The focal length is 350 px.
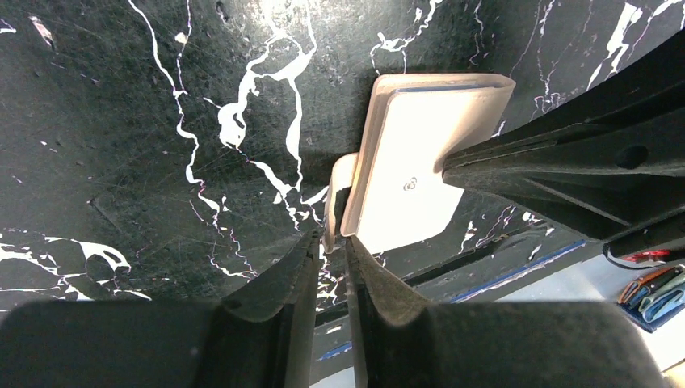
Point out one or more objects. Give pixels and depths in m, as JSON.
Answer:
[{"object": "clasp strap", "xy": [337, 190], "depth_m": 0.190}]

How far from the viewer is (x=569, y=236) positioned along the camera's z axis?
399 mm

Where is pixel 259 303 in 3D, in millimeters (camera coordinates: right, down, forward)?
(-16, 23, 75)

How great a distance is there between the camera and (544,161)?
13.8 cm

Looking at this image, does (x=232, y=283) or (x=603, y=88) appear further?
(x=232, y=283)

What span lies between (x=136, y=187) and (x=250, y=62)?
7.1 centimetres

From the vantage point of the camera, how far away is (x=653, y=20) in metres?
0.20

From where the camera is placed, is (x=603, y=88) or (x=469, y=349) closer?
(x=469, y=349)

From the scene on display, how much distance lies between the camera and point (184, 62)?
0.394 ft

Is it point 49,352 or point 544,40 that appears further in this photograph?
point 544,40

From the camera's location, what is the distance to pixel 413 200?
19.7 cm

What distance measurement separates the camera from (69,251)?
0.504 ft

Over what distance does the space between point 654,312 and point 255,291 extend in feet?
3.02

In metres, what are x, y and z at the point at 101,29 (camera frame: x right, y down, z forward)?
(-0.072, -0.051, 0.105)

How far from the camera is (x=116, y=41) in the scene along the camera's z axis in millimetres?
109

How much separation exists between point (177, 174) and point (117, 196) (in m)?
0.03

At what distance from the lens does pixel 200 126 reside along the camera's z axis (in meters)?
0.14

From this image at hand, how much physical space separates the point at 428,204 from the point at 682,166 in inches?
4.51
